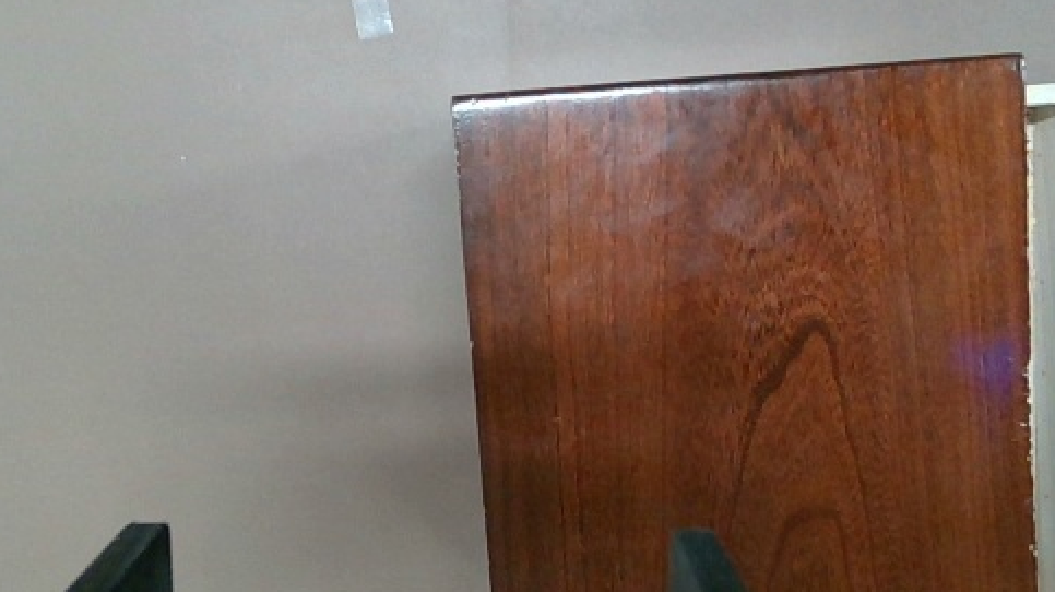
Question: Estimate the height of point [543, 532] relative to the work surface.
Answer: Around 20.9cm.

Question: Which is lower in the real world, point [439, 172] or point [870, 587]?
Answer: Point [439, 172].

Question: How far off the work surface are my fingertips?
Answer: Around 42.9cm.

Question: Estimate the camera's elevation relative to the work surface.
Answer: Around 58.6cm.

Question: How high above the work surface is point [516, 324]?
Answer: Around 20.8cm.

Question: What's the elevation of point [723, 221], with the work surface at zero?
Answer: Around 20.7cm.

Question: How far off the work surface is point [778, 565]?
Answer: Around 21.0cm.

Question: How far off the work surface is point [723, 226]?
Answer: Around 20.7cm.

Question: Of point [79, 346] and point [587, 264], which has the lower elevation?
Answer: Point [79, 346].

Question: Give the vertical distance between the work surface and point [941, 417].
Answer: Around 20.8cm.

